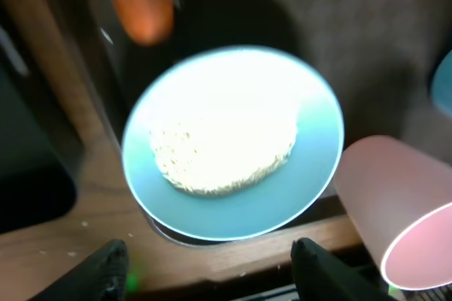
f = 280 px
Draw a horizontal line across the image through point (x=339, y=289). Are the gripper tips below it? No.
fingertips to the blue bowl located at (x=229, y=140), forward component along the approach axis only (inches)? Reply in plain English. For the fingertips to be even with the blue bowl located at (x=229, y=140), the arm must advance 3.8 inches.
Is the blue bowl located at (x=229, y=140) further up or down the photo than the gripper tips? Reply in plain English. The blue bowl located at (x=229, y=140) is further up in the photo.
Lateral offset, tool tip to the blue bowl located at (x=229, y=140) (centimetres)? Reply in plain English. For the fingers to line up with the blue bowl located at (x=229, y=140), the hand should shift 1.3 centimetres to the right.
